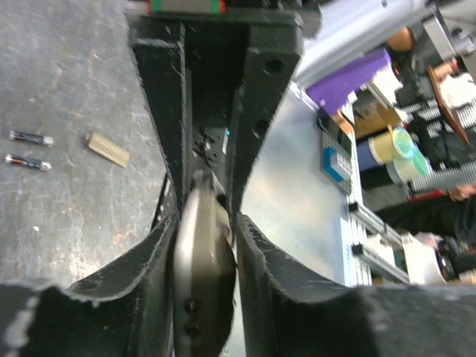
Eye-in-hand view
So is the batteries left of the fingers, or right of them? left
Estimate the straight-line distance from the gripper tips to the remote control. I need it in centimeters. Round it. 5
